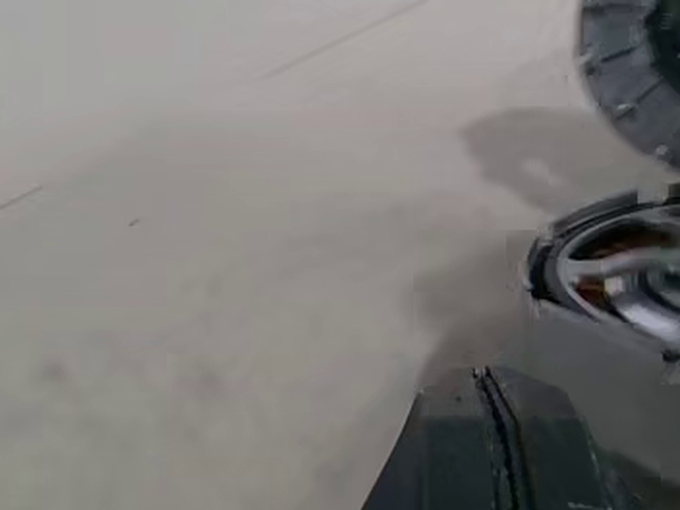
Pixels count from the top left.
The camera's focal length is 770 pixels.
Along the camera's viewing axis, the surface at (x=472, y=485) is 65 millimeters out.
Between the surface at (x=14, y=205) and the surface at (x=510, y=170), the greater distance from the camera belongs to the surface at (x=14, y=205).
The surface at (x=219, y=466) appears at a camera distance of 164 millimeters.
